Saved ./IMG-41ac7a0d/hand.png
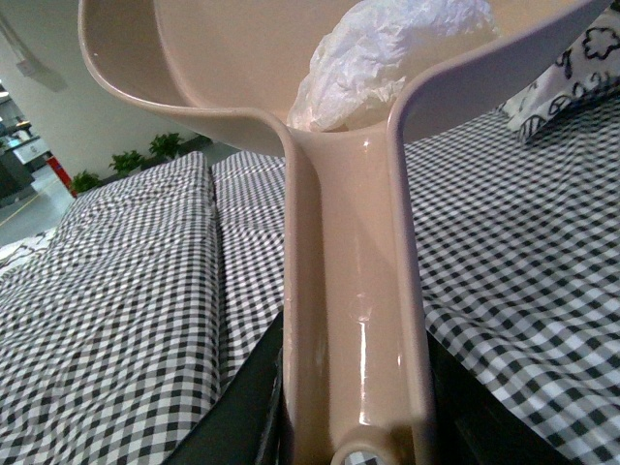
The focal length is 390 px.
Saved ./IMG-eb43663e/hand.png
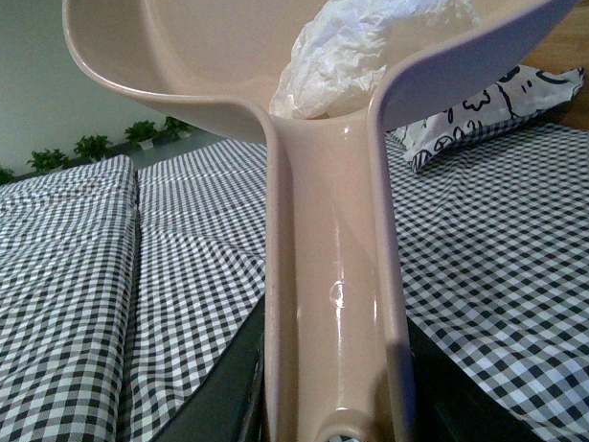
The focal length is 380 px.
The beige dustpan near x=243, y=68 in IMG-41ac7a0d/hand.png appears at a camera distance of 20.0 cm.
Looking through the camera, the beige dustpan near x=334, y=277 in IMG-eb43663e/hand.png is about 9.0 cm away.
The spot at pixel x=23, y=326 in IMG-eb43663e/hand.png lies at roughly 52.8 cm from the camera.
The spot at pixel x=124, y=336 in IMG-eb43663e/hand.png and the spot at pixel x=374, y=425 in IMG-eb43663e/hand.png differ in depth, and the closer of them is the spot at pixel x=374, y=425 in IMG-eb43663e/hand.png.
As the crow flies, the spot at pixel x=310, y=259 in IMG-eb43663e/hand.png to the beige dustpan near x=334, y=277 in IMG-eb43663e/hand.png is 0.7 cm.
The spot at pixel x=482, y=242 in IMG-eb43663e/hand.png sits 58.0 cm from the camera.
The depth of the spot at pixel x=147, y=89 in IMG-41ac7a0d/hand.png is 18.1 cm.
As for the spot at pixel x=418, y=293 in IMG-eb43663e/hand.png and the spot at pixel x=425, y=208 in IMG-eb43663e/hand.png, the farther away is the spot at pixel x=425, y=208 in IMG-eb43663e/hand.png.
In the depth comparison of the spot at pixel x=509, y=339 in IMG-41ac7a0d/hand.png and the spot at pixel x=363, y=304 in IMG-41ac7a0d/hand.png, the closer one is the spot at pixel x=363, y=304 in IMG-41ac7a0d/hand.png.
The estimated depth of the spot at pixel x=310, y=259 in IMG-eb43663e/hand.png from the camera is 9.3 cm.
